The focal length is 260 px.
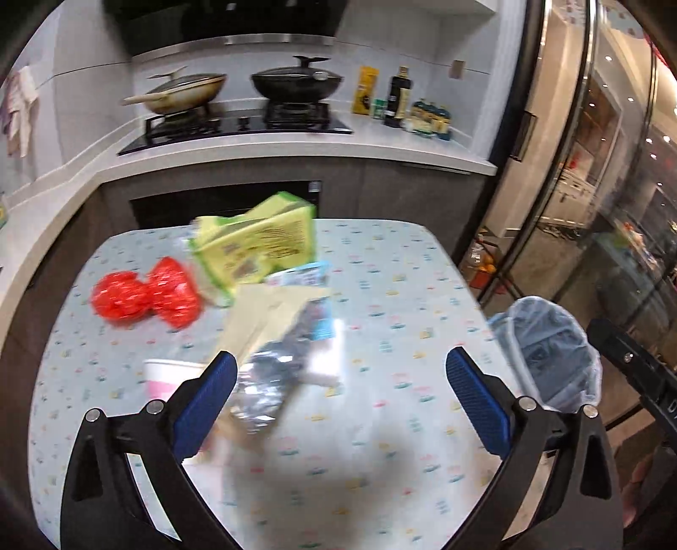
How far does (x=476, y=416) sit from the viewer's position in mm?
77

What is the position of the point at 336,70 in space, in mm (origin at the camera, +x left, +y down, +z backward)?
(13, -913, -904)

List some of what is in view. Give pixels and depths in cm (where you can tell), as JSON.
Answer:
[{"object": "blue packet", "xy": [305, 275]}, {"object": "yellow-green carton", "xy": [254, 241], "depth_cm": 29.2}, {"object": "table", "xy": [381, 444], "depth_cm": 20.8}, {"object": "white-pink paper cup", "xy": [165, 375], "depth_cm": 15.5}, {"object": "red crumpled wrapper", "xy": [144, 296], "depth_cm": 24.8}, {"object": "silver foil wrapper", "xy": [262, 389], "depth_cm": 17.5}]

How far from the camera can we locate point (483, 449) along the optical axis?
199 millimetres

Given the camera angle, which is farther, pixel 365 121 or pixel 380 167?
pixel 365 121

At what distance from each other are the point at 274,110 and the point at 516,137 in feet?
2.998

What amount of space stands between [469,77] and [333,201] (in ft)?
2.686

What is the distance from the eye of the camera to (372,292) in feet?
1.145

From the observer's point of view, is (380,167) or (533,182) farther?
(533,182)

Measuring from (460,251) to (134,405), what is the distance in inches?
48.85

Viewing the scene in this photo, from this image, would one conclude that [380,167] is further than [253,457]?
Yes

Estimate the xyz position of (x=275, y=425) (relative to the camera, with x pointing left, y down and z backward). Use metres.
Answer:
(0.060, 0.142, -0.211)

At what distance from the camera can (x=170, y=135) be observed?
0.631 meters

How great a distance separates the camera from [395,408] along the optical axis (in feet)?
0.774

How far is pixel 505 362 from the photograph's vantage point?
0.921ft

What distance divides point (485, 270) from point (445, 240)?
0.567 meters

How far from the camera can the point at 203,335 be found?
27.0 centimetres

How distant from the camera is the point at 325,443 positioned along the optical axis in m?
0.205
